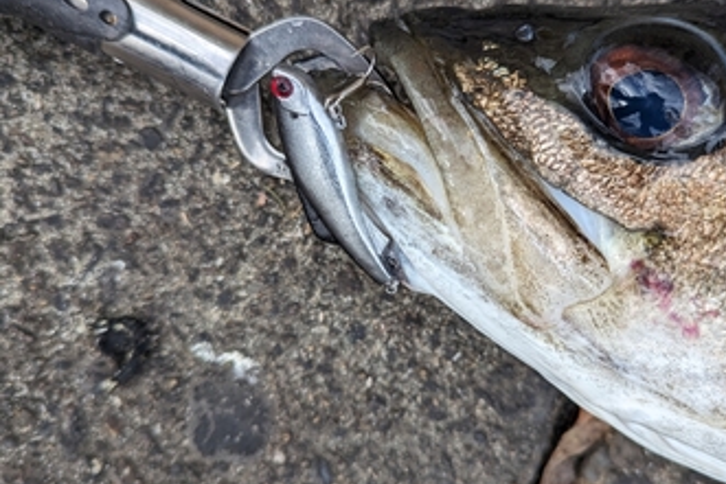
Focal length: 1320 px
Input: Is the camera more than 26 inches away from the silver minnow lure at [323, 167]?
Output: nope
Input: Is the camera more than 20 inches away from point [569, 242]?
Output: nope
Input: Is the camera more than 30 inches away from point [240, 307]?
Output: nope
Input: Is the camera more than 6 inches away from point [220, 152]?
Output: yep
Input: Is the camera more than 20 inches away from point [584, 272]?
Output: nope
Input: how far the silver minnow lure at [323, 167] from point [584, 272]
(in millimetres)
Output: 62 millimetres
